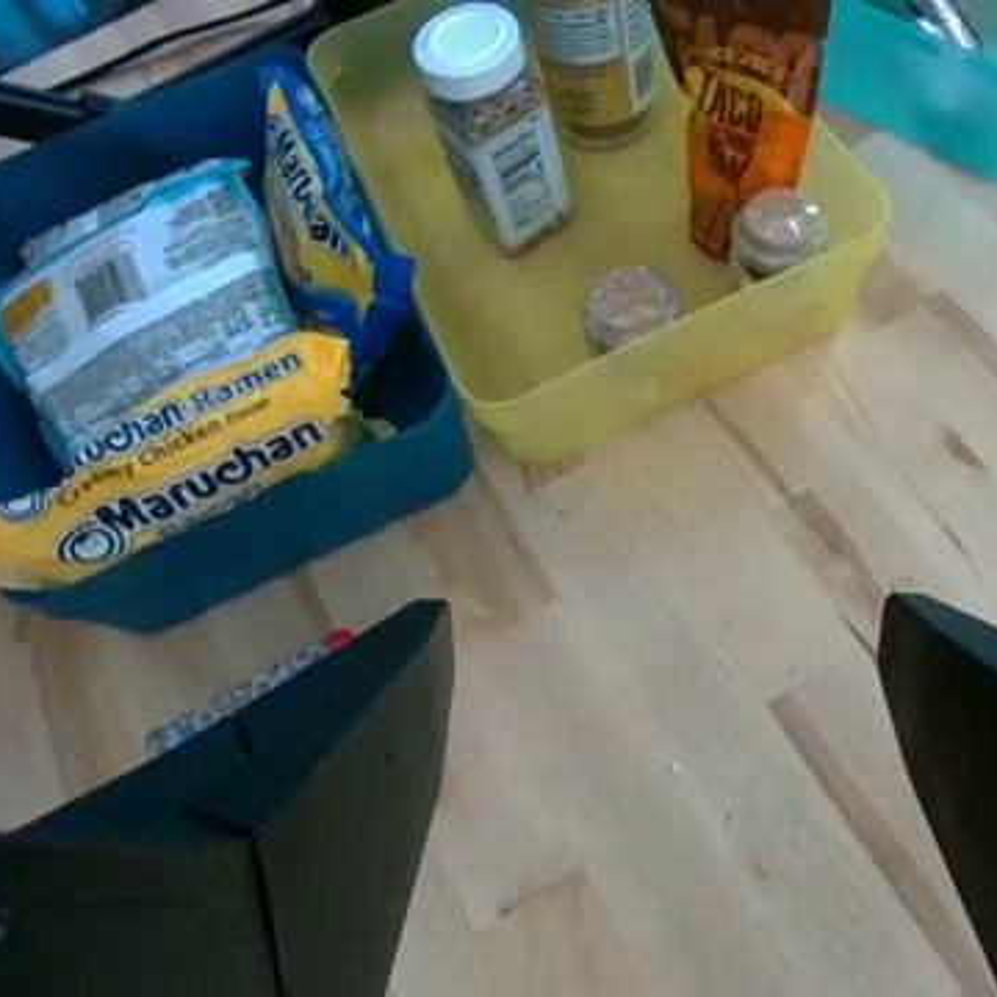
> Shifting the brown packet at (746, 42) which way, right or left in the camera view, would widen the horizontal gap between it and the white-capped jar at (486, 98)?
Right.
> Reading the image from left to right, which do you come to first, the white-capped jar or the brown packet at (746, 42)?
The white-capped jar.
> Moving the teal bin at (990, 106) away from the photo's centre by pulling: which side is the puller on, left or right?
Right.
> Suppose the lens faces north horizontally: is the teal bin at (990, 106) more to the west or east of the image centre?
East.
